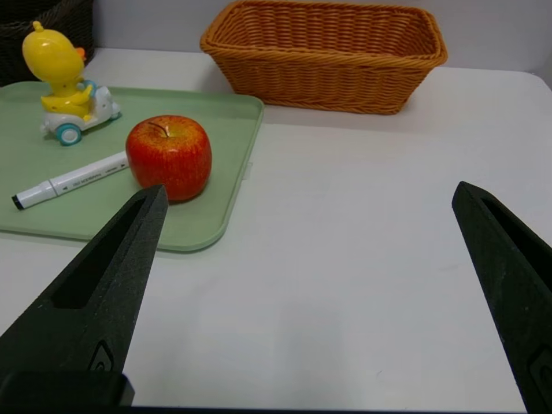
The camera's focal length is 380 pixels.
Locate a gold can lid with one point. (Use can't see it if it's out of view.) can't see it
Find the apple. Give the pixel, then the depth in mm. (Use can't see it if it's out of view.) (169,155), 323mm
